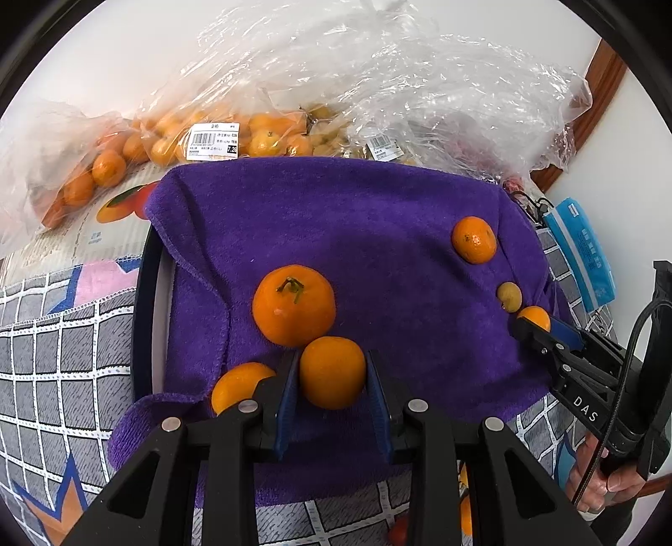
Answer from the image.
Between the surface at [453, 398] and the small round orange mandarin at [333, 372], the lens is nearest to the small round orange mandarin at [333, 372].
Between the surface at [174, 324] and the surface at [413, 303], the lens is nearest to the surface at [174, 324].
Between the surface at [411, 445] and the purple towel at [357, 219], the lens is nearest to the surface at [411, 445].
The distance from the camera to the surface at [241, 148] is 187 millimetres.
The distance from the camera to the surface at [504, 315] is 181 millimetres.
